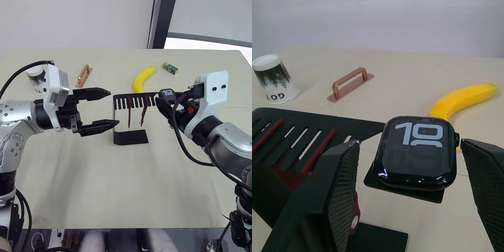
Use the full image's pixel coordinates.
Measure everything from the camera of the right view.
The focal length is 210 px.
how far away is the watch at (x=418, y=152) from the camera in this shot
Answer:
It's roughly 9.9 centimeters from the lens.
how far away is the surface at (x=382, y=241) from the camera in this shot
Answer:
It's roughly 23.3 centimeters from the lens.
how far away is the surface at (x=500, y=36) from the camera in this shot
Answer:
It's roughly 70.7 centimeters from the lens.
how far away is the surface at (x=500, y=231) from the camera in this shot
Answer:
It's roughly 6.9 centimeters from the lens.
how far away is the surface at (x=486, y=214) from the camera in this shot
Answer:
It's roughly 8.1 centimeters from the lens.
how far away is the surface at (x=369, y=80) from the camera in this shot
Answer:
It's roughly 52.4 centimeters from the lens.
